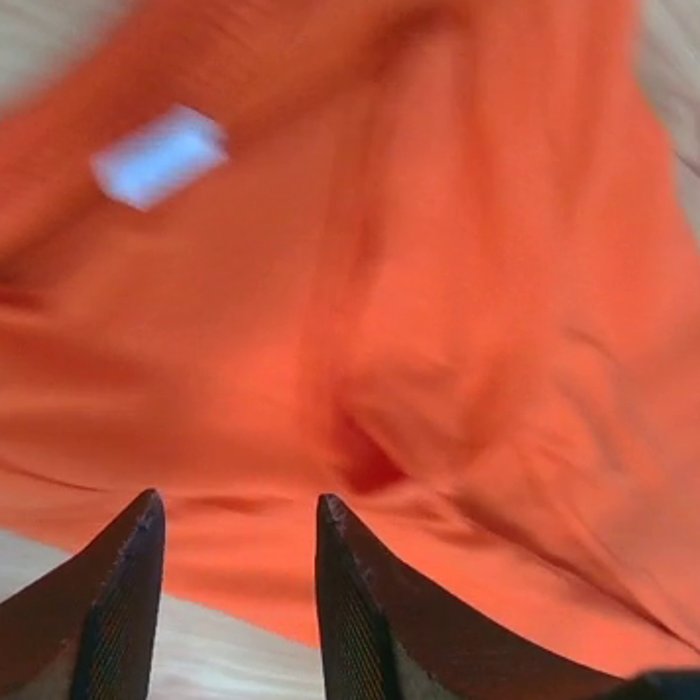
The orange cloth at pixel (433, 307) is the target; the vertical direction the smooth white tag at pixel (172, 152) needs to travel in the image is down.
The side of the image the orange cloth at pixel (433, 307) must move toward to reach the smooth white tag at pixel (172, 152) is the left.
